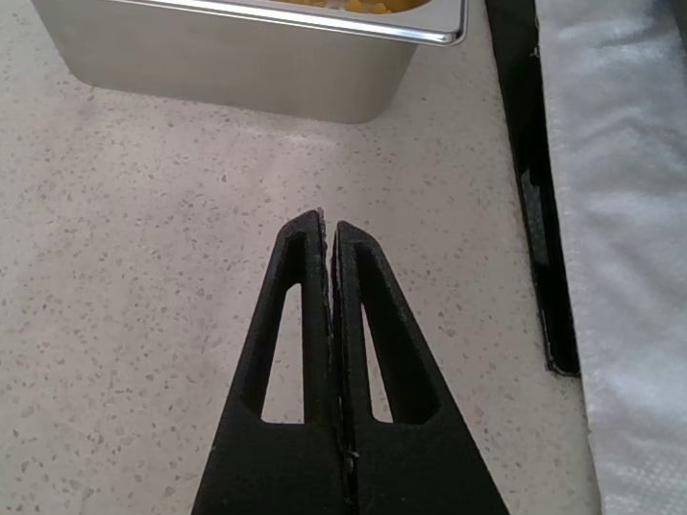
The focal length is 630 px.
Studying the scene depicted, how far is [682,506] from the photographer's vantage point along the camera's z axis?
265 millimetres

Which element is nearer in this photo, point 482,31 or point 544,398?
point 544,398

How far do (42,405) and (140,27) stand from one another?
0.195 m

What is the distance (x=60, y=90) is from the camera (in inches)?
14.03

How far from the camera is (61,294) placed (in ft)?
0.931

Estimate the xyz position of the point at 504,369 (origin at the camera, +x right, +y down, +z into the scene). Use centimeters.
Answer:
(7.1, 5.1, 29.2)

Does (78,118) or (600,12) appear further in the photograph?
(600,12)

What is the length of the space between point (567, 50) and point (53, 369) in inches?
13.80

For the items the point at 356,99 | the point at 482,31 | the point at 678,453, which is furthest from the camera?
the point at 482,31

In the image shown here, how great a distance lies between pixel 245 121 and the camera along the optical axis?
35.9 cm

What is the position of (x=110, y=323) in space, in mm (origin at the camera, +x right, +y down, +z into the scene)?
(-109, 31, 280)

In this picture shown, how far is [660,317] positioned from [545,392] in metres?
0.071

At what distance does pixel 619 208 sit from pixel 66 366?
0.287m

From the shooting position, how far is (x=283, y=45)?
312mm

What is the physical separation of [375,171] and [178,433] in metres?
0.175

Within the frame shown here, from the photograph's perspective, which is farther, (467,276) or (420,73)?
(420,73)

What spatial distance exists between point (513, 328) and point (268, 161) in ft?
0.504

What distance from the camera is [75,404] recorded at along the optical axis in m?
0.258

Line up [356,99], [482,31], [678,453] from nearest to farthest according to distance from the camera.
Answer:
[678,453]
[356,99]
[482,31]

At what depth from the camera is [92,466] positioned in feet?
0.806

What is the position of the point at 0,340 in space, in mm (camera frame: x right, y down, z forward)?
(-158, 39, 268)

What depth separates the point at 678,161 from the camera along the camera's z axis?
363mm

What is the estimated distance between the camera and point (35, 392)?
0.846 ft
